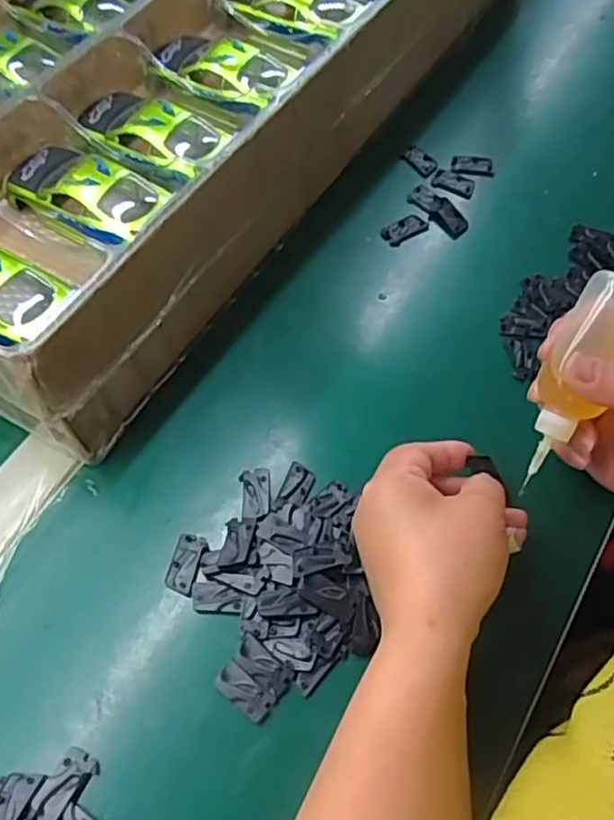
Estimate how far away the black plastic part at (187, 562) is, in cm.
40.0
